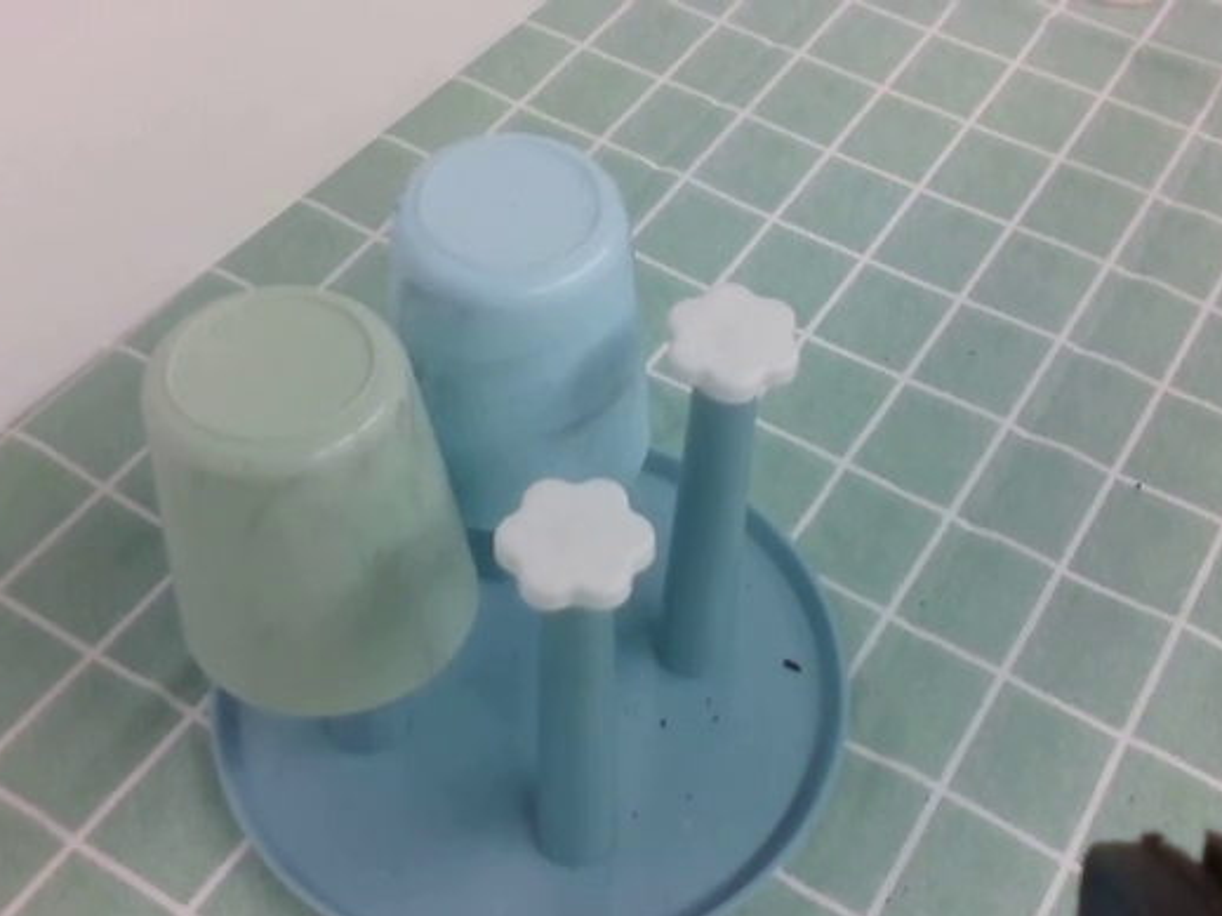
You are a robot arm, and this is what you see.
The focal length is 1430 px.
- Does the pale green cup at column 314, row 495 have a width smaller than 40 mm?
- No
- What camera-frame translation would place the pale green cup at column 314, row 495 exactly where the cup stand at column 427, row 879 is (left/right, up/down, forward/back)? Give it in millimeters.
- 13 mm right, 99 mm down, 77 mm forward
